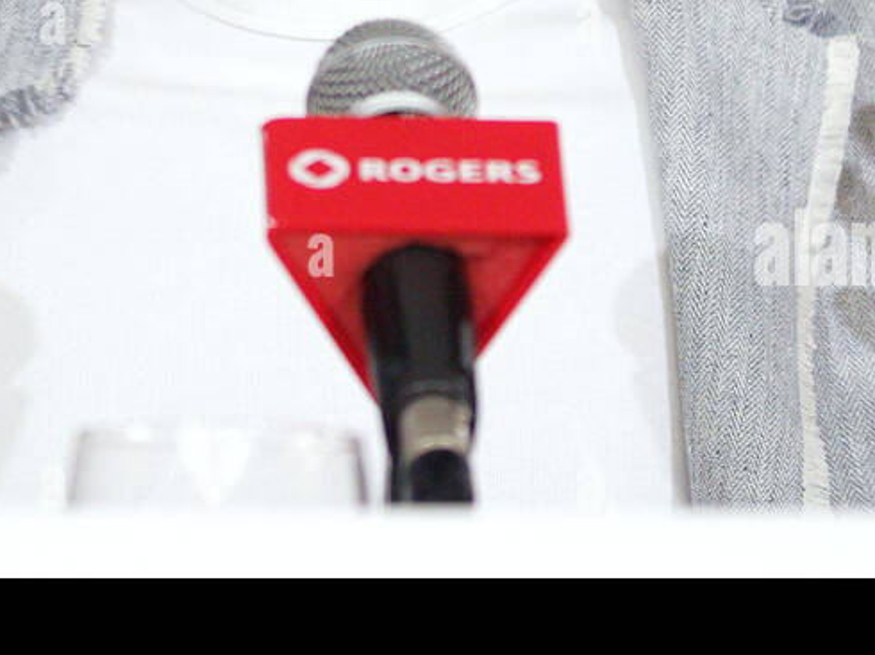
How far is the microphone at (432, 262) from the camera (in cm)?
140.5
